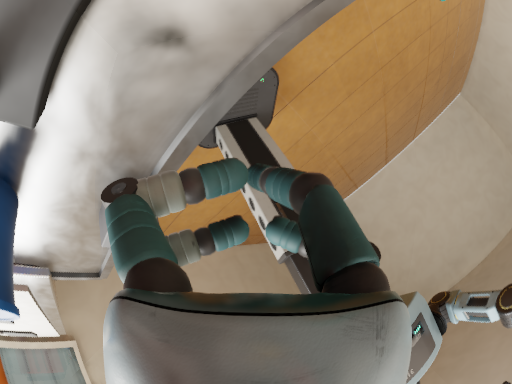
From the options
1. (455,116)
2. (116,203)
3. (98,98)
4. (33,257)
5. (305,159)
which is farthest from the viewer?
(455,116)

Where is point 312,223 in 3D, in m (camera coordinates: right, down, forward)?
(0.017, 0.010, 0.061)

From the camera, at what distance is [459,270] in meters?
2.602

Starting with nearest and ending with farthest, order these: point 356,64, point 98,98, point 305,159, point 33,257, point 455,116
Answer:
point 98,98, point 33,257, point 356,64, point 305,159, point 455,116

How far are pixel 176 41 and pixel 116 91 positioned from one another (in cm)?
6.1

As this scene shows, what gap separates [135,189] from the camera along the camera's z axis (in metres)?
0.069

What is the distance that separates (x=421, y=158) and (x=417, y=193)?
81.3 centimetres

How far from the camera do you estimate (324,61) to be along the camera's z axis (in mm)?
1118

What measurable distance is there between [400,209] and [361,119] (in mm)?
2944

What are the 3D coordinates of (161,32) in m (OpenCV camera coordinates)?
(-0.067, -0.114, 0.104)

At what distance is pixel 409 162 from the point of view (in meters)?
3.691

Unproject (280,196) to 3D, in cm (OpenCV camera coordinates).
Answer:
(1.1, 0.2, 8.9)

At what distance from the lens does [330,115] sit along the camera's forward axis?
164.3cm

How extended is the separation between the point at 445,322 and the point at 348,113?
6.034ft

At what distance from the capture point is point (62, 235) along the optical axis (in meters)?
0.201

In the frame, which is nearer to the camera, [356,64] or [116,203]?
[116,203]

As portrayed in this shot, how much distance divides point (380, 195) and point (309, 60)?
155.44 inches

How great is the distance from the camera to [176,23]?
0.338ft

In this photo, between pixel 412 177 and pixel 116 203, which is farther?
pixel 412 177

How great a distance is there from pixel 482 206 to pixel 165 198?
5529 millimetres

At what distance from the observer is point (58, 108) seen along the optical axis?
9.9 centimetres

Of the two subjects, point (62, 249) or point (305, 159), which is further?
point (305, 159)

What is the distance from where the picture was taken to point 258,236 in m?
3.585
